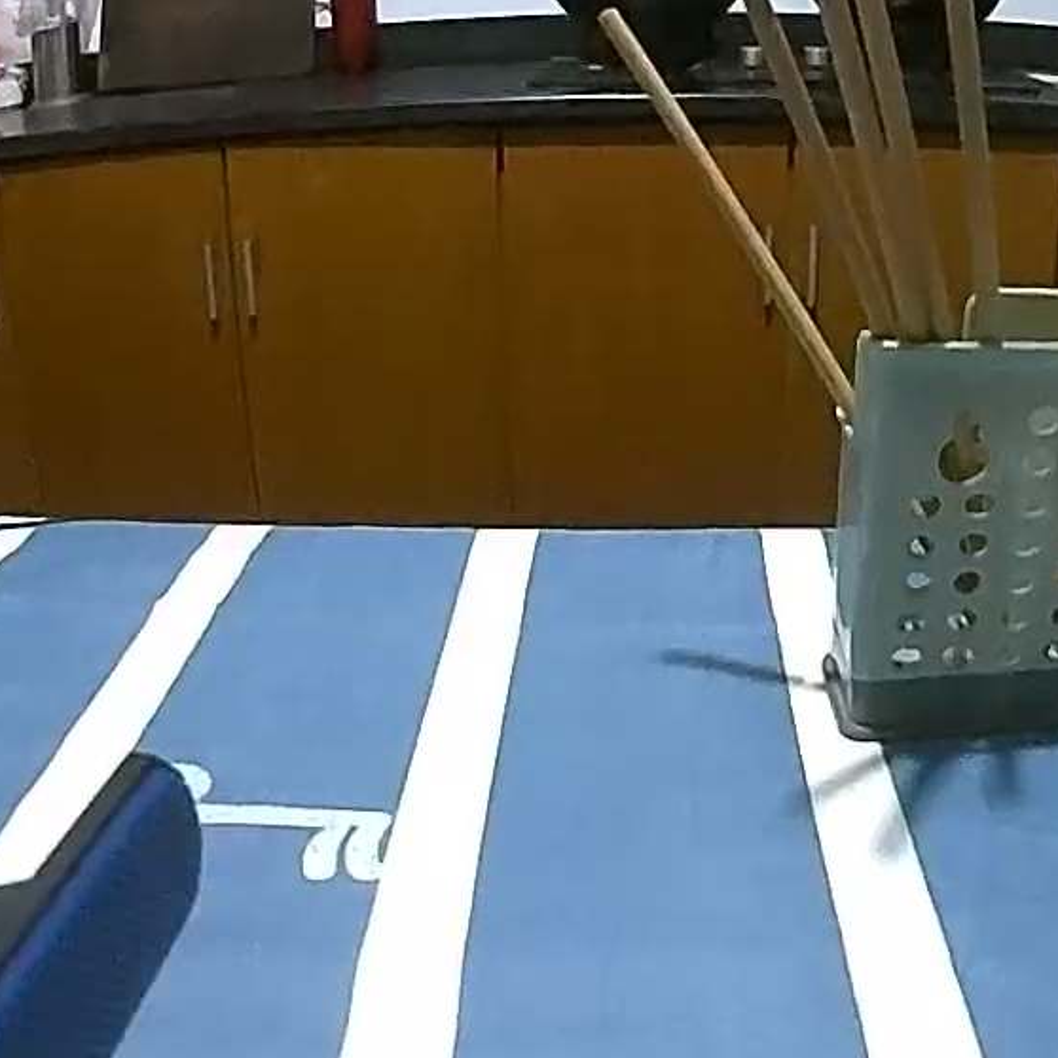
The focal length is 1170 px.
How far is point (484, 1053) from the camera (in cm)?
25.8
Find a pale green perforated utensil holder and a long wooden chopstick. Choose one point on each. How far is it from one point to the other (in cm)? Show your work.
Pale green perforated utensil holder: at (1019, 571), depth ≈ 37.2 cm
Long wooden chopstick: at (839, 213), depth ≈ 32.3 cm
Offset across the image ≈ 12.6 cm
Depth offset = 37.2 - 32.3 = 4.9 cm
Distance = √(offset across the image² + depth offset²) = √(12.6² + 4.9²) = 13.5 cm
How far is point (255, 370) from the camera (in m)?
1.555
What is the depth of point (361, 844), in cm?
33.3
